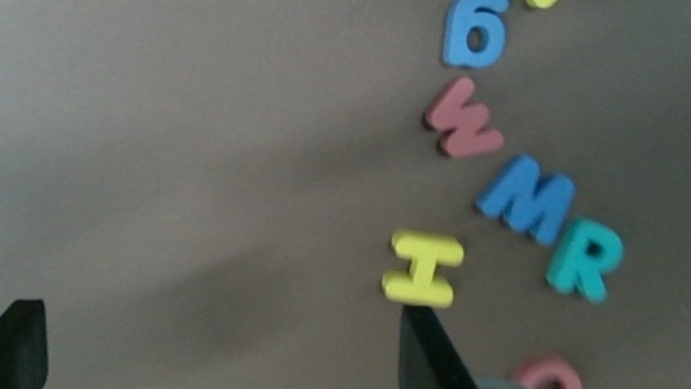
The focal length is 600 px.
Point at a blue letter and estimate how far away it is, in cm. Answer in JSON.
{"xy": [530, 202], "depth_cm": 26.6}
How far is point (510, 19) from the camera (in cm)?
26.0
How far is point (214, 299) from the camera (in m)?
0.274
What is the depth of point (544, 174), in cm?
27.2
